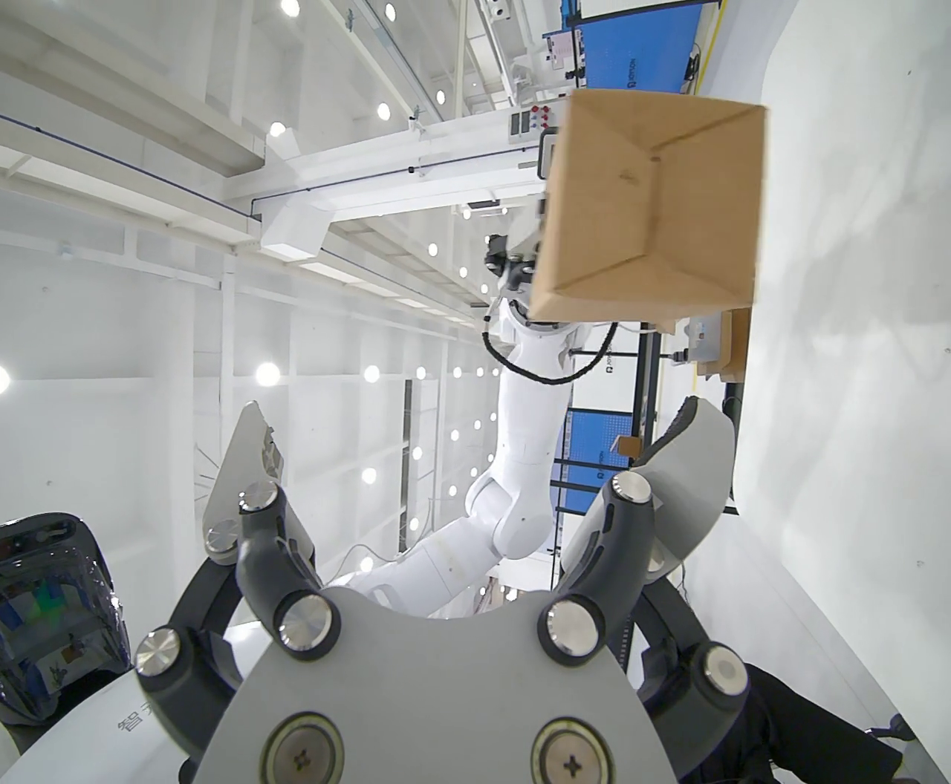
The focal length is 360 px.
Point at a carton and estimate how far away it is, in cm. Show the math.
Location: (654, 209)
Opposite edges: (547, 201), (760, 220)
Size in pixels = sqrt((760 - 547)^2 + (220 - 201)^2) = 214 px
Physical size: about 9.2 cm
Distance from the camera = focal length * physical size / size in pixels = 360 * 9.2 / 214 = 15.5 cm
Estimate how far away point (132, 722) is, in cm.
23.1
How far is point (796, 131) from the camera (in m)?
0.325
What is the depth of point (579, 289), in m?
0.148
